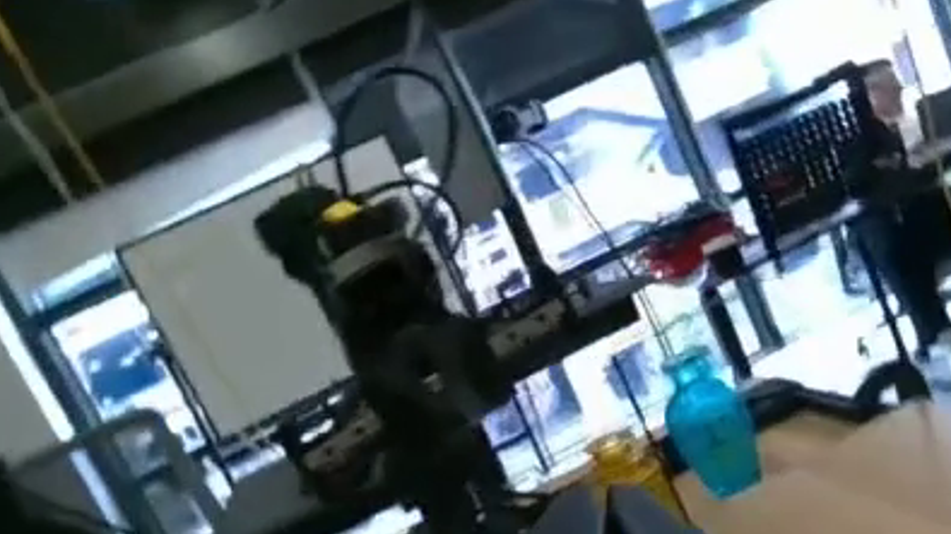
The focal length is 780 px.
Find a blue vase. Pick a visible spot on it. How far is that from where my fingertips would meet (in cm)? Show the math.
Where the fingertips would meet: at (603, 518), depth ≈ 10.9 cm
Blue vase: at (711, 431), depth ≈ 66.3 cm
Forward = object depth − fingertip depth = 66.3 − 10.9 = 55.4 cm
Right of the fingertips ≈ 14.5 cm
Down from the fingertips ≈ 2.1 cm
Total distance = √(forward² + right² + down²) = √(55.4² + 14.5² + 2.1²) = 57.3 cm
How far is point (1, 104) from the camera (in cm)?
304.2
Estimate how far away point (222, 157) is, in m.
3.241
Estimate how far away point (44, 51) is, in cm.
306.2
